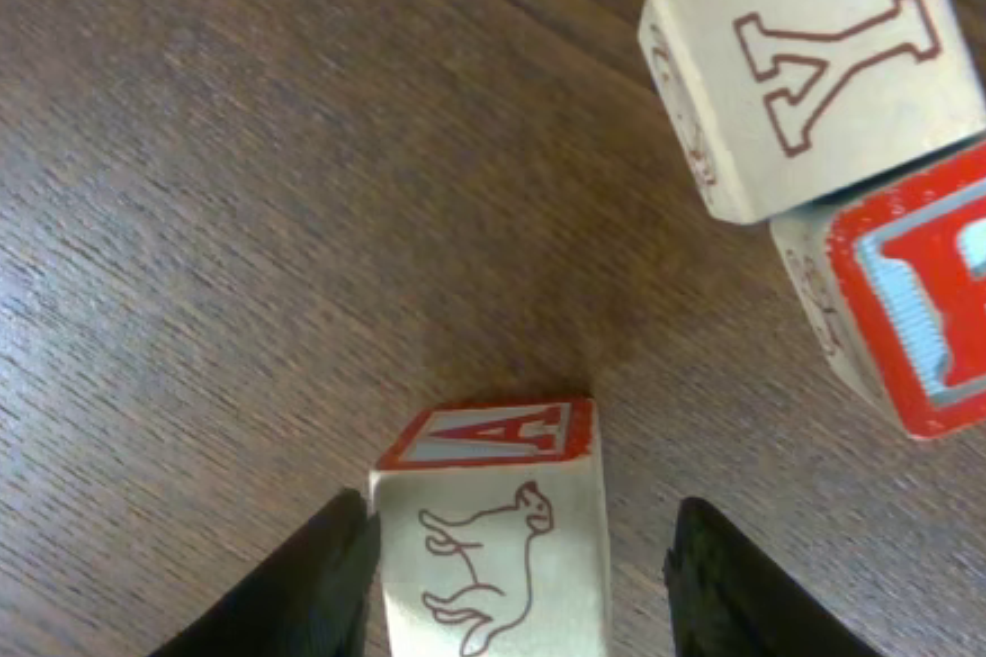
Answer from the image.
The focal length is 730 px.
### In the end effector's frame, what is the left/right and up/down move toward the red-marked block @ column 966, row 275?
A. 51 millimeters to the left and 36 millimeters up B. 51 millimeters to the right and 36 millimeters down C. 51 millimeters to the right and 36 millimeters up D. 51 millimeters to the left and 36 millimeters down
C.

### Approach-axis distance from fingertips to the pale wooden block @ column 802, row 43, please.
14 millimeters.

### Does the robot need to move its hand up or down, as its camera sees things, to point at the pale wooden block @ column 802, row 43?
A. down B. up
B.

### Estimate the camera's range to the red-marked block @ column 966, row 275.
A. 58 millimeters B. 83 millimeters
B.

